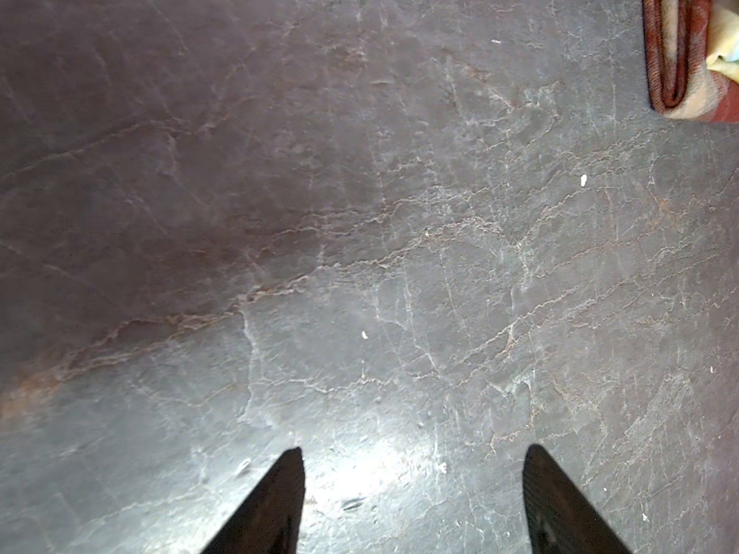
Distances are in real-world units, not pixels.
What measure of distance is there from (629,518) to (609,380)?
0.347ft

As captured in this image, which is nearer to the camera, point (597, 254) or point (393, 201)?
point (393, 201)

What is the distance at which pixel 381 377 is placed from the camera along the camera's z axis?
0.563 ft

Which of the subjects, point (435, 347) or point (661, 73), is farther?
point (661, 73)

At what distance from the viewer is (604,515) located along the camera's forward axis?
0.801 ft

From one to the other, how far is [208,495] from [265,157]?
0.394 feet

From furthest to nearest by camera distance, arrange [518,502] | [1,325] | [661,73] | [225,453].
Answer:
[661,73], [518,502], [225,453], [1,325]

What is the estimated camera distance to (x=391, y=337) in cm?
17.2

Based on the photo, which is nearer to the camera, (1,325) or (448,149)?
(1,325)

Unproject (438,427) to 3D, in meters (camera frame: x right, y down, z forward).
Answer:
(0.036, 0.071, 0.185)

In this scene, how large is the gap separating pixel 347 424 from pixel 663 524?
0.980ft

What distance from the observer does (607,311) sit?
0.235 metres

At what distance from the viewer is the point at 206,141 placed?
0.139m

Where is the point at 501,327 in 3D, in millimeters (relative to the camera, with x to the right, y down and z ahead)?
(75, 27, 198)

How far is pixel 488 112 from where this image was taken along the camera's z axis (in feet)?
0.611

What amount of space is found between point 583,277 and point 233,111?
0.215 m

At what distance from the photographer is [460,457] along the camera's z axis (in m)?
0.192

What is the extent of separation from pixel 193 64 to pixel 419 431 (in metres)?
0.173

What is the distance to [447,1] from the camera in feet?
0.567

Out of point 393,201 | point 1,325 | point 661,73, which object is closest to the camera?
point 1,325

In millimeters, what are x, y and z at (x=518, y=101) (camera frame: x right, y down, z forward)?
(85, -93, 194)

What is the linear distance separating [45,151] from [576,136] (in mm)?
251

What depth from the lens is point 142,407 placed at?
137 millimetres
